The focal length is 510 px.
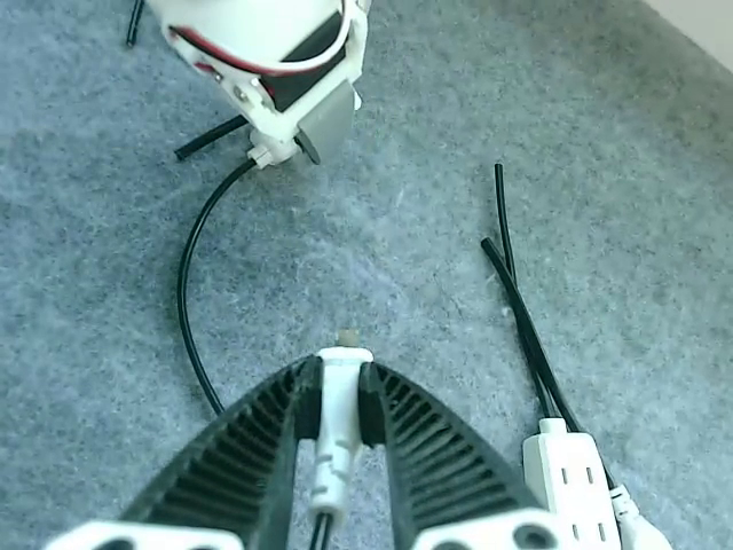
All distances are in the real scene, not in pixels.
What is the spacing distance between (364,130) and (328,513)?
8.11 inches

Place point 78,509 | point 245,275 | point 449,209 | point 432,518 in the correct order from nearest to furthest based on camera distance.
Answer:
point 432,518 < point 78,509 < point 245,275 < point 449,209

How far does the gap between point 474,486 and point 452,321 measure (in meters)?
0.16

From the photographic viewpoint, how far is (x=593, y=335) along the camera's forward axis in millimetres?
262

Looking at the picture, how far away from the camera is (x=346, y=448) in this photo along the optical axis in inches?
4.49

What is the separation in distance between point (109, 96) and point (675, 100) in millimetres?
339

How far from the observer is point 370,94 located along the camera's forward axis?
0.911 feet

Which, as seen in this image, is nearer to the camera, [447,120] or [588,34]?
[447,120]

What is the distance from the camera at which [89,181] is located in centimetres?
22.0

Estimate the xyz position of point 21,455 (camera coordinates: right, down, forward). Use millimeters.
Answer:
(-124, 62, 178)

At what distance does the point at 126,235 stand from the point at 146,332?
0.04 meters

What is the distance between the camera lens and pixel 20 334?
19.1cm

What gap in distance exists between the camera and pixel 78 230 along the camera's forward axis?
0.21 meters

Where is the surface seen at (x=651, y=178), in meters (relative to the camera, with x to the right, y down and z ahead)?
(0.164, -0.059, 0.313)

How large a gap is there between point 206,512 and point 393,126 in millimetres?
229

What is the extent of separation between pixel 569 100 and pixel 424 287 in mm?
165

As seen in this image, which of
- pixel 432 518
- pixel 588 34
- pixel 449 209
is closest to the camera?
pixel 432 518

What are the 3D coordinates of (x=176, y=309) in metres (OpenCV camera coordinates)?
(-0.083, 0.014, 0.211)

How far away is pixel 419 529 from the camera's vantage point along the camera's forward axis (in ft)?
0.25

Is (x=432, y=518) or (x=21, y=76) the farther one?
(x=21, y=76)

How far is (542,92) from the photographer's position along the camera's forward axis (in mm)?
314

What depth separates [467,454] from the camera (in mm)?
92

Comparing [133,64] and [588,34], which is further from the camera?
[588,34]
